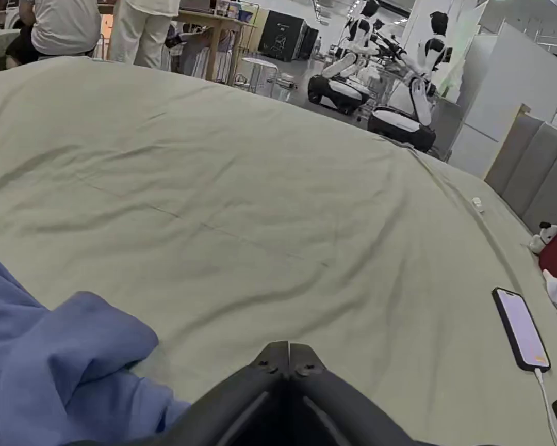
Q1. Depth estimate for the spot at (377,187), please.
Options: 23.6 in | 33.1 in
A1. 23.6 in

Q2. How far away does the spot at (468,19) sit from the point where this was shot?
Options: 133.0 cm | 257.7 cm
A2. 257.7 cm

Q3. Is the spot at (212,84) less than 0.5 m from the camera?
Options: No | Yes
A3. No

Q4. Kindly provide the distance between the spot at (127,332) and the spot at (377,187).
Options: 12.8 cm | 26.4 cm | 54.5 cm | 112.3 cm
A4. 54.5 cm

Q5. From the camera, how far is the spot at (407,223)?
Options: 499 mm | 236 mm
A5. 499 mm

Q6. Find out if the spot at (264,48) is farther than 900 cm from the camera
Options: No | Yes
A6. No

